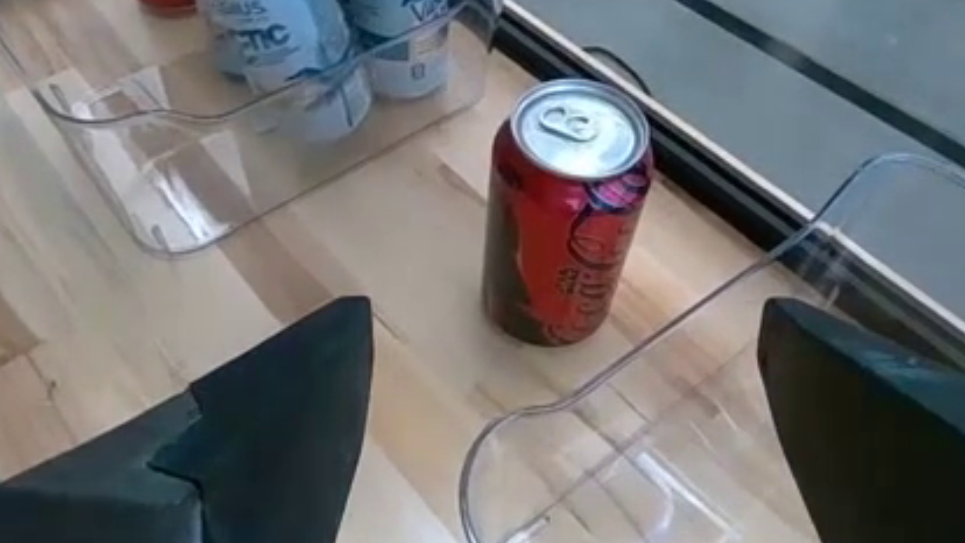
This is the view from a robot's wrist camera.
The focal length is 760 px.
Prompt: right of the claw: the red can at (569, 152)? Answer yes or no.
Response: yes

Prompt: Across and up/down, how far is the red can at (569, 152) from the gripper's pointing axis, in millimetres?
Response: right 17 mm, then down 29 mm

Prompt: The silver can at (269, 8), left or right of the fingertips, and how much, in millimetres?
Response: left 115 mm

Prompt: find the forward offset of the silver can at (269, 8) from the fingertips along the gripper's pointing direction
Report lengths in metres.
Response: 0.258 m

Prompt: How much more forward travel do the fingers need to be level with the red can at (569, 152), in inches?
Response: 7.1 in

